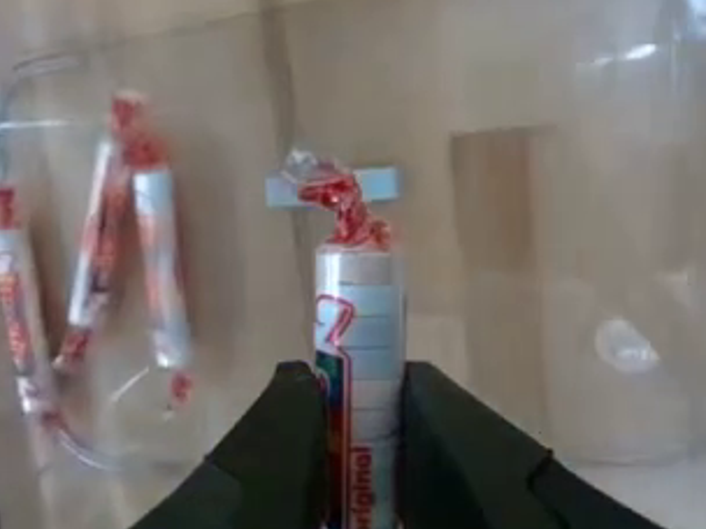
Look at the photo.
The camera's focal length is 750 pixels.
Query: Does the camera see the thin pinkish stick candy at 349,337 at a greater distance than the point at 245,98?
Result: No.
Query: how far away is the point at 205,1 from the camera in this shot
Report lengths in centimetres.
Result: 22.2 cm.
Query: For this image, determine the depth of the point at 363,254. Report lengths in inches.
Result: 4.0 in.
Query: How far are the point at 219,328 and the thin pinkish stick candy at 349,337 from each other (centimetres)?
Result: 15.0 cm.
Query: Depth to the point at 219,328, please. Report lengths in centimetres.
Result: 24.1 cm.
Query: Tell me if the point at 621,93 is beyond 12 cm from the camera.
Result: Yes.
